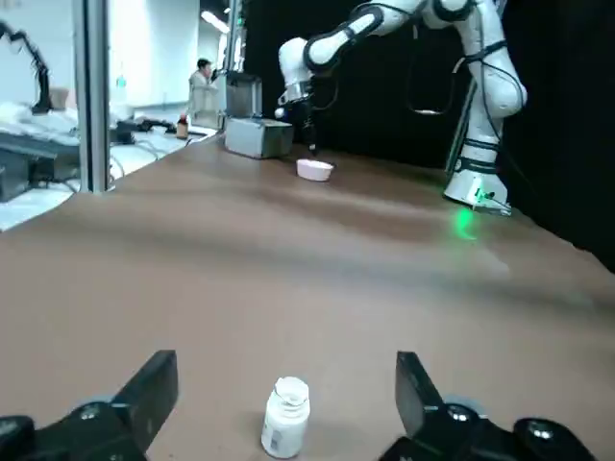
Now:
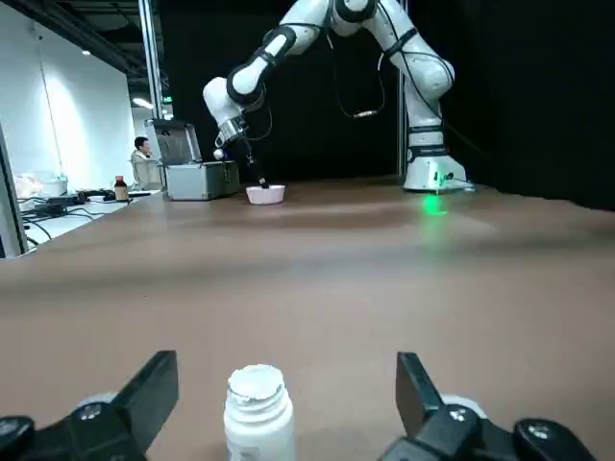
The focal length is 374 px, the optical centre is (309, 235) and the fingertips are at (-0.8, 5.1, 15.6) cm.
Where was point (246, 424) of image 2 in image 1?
[280, 416]
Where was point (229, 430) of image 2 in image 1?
[268, 415]
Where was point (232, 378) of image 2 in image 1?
[277, 383]
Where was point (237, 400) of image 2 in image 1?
[278, 399]
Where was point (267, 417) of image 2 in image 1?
[294, 415]
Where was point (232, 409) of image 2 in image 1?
[273, 403]
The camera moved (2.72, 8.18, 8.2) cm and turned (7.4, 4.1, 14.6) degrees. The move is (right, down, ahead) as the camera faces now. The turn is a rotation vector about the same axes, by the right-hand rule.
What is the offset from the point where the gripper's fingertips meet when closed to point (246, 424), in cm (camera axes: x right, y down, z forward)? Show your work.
Same point in image 1: (280, 416)
Lens distortion: small
Without the rotation = (280, 416) rotated by (-7.4, -4.1, -14.6) degrees = (307, 486)
Disparity in y = 486 - 424 = 62 px
Pixels from centre = 486 - 235 = 251 px
Depth = (focal length * move down - pixels from centre * move ahead) / disparity = (374 * 8.18 - 251 * 8.2) / 62 = (3059.32 - 2058.2) / 62 = 1001.12 / 62 = 16.1 cm
Right of the camera = (x - centre x) * depth / focal length = (246 - 309) * 16.1 / 374 = -2.7 cm
Down from the camera = (y - centre y) * depth / focal length = (424 - 235) * 16.1 / 374 = 8.1 cm
From the fingertips = (right, down, depth) - fingertips = (-2.7, 8.1, 16.1) - (-0.8, 5.1, 15.6) = (-1.9, 3.0, 0.5) cm
If I closed now, would that point be between the fingertips? no
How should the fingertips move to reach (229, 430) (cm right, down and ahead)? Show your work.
Same point in image 1: (268, 415)
Lens distortion: small
Without the rotation = (268, 415) rotated by (-7.4, -4.1, -14.6) degrees = (294, 488)
Disparity in x = 294 - 229 = 65 px
Pixels from centre = 294 - 309 = -15 px
Depth = (focal length * move right - pixels from centre * move ahead) / disparity = (374 * 2.72 - (-15) * 8.2) / 65 = (1017.28 - (-123)) / 65 = 1140.28 / 65 = 17.5 cm
Right of the camera = (x - centre x) * depth / focal length = (229 - 309) * 17.5 / 374 = -3.7 cm
Down from the camera = (y - centre y) * depth / focal length = (430 - 235) * 17.5 / 374 = 9.1 cm
From the fingertips = (right, down, depth) - fingertips = (-3.7, 9.1, 17.5) - (-0.8, 5.1, 15.6) = (-2.9, 4.0, 1.9) cm
If I closed now, would that point be between the fingertips? no
